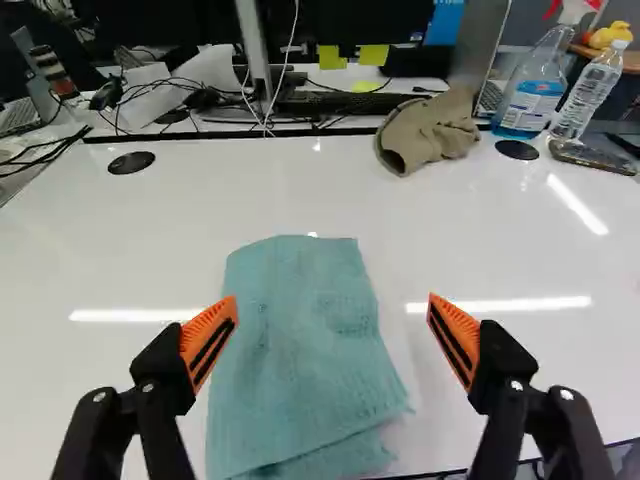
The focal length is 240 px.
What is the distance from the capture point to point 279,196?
1.342 feet

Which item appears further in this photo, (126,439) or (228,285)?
(228,285)

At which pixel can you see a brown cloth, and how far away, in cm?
(430, 131), 49.2 cm

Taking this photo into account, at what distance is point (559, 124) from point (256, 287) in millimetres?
690

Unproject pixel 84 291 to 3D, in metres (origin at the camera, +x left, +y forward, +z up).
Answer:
(0.303, 0.291, -0.054)

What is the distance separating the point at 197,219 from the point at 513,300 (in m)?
0.45

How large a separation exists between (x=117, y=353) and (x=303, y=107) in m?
0.61

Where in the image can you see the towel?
(301, 350)

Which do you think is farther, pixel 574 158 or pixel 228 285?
pixel 574 158

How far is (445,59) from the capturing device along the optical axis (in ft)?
2.49

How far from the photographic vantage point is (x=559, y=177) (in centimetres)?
43.9

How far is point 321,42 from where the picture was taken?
0.46 metres

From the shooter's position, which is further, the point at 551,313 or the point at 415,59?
the point at 415,59

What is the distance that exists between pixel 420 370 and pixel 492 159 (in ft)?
1.51

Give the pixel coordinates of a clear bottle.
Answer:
(590,92)

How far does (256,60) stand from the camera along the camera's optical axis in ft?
1.41

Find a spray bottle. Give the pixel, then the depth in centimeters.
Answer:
(535,81), 46.0 centimeters

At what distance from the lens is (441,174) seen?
44.6 cm

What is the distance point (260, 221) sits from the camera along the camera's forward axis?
1.211 feet

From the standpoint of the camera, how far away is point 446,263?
311mm

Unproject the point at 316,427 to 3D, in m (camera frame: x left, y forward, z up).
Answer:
(0.009, 0.172, -0.130)
